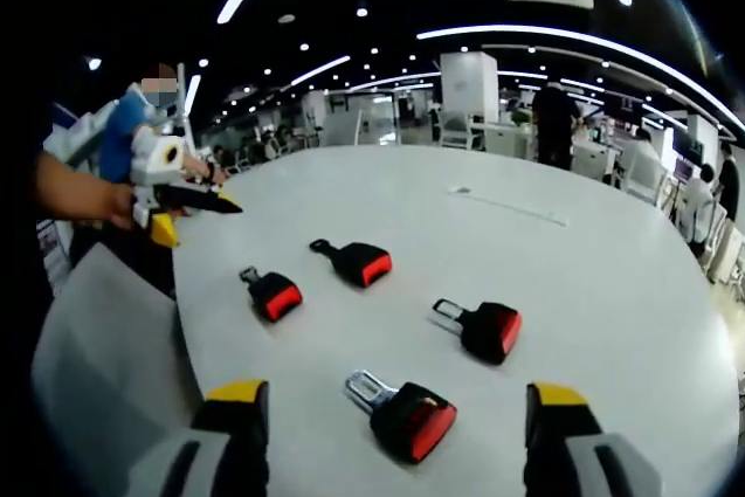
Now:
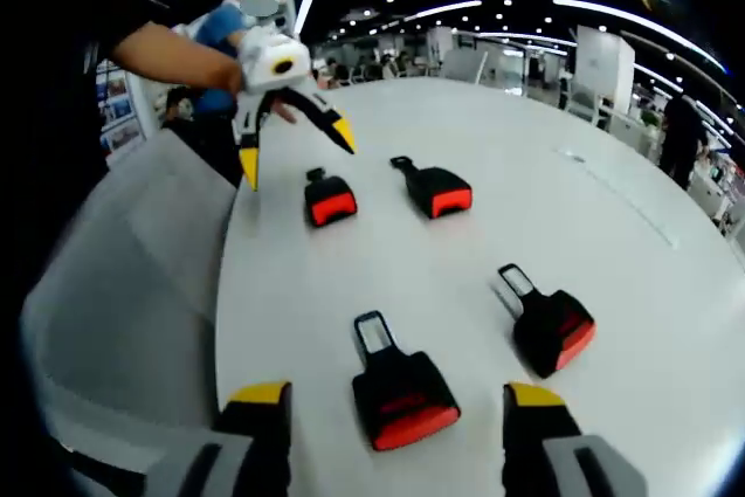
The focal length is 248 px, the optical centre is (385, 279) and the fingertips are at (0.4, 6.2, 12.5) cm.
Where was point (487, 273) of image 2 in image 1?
[424, 312]
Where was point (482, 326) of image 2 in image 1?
[436, 349]
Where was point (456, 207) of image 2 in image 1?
[382, 271]
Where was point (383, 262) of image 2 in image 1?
[341, 333]
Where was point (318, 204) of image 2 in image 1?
[269, 301]
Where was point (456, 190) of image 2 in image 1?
[378, 258]
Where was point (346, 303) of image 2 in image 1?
[328, 373]
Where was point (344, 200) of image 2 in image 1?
[289, 292]
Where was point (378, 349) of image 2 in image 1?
[373, 396]
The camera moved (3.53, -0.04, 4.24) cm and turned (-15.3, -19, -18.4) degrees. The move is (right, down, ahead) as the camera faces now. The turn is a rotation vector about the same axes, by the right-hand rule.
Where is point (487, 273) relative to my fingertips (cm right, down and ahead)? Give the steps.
Match in image 1: (424, 312)
Lens distortion: too large to triangulate
Depth by eye ≈ 18.7 cm
Right of the camera ≈ 8.1 cm
Down from the camera ≈ -0.5 cm
Offset = (right, down, depth) − fingertips = (8.1, -0.5, 18.7) − (0.4, 6.2, 12.5) = (7.7, -6.7, 6.2) cm
If I closed now, would that point be between the fingertips? no
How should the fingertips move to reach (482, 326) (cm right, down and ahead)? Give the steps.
Match in image 1: (436, 349)
Lens distortion: too large to triangulate
Depth by eye ≈ 15.9 cm
Right of the camera ≈ 6.6 cm
Down from the camera ≈ 3.2 cm
Offset = (right, down, depth) − fingertips = (6.6, 3.2, 15.9) − (0.4, 6.2, 12.5) = (6.2, -3.0, 3.4) cm
If I closed now, would that point be between the fingertips? no
